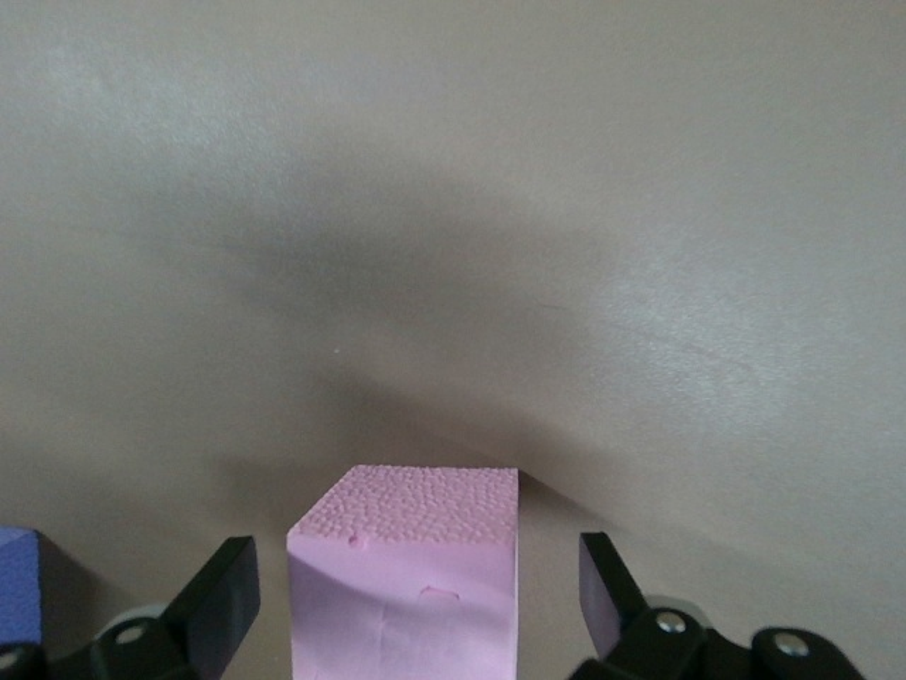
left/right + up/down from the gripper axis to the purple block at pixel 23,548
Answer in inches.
6.4 inches to the left and 1.1 inches down

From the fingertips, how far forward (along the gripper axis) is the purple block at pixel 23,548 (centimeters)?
approximately 5.2 centimeters

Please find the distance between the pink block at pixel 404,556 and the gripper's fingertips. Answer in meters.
approximately 0.027 meters

